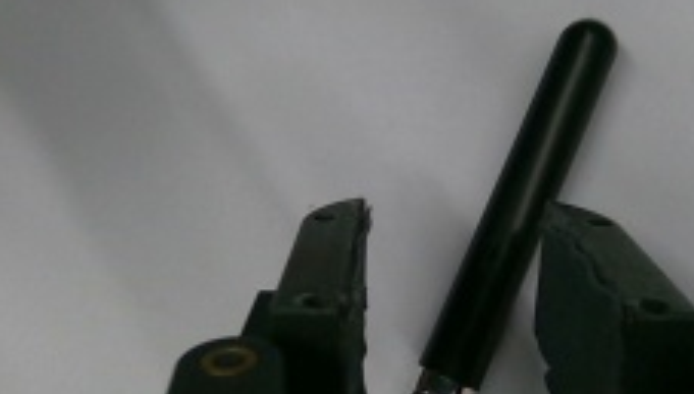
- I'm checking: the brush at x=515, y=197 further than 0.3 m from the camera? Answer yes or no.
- no
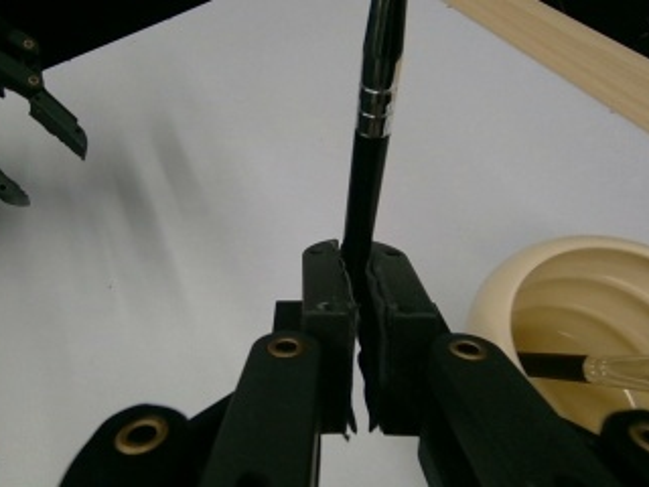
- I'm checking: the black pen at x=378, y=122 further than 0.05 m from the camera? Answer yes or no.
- yes
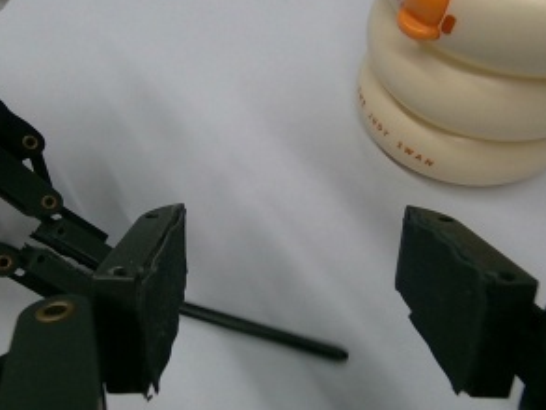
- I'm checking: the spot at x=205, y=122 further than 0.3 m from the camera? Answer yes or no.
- no
